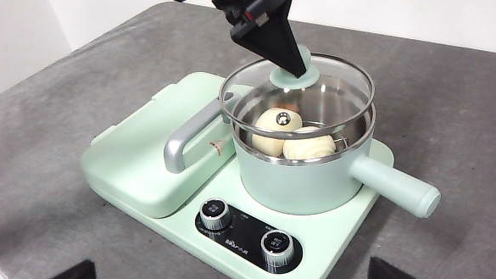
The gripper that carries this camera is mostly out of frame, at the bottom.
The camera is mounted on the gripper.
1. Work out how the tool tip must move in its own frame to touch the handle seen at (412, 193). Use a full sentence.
The gripper should go 16.6 cm right, 6.8 cm down and 21.9 cm forward.
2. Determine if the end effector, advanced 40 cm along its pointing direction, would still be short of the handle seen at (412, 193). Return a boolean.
false
